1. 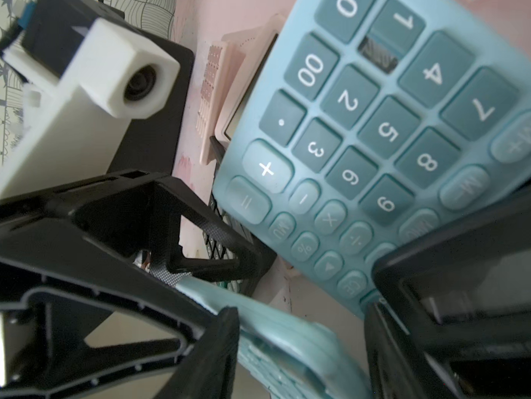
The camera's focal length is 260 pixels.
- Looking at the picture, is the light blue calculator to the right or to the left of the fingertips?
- Right.
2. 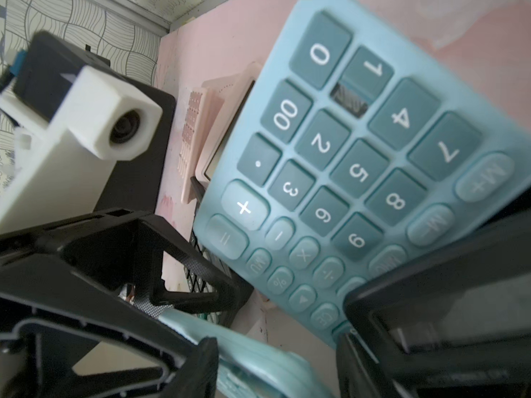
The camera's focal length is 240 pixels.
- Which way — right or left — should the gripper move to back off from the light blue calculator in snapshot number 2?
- Left.
